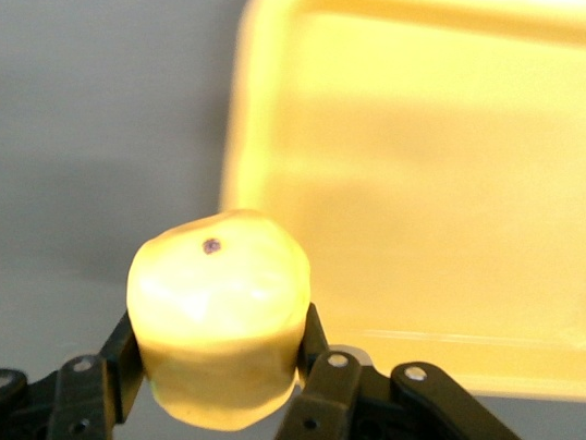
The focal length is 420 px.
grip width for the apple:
57 mm.
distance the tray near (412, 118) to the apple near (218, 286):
182 mm.
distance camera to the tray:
254 mm.
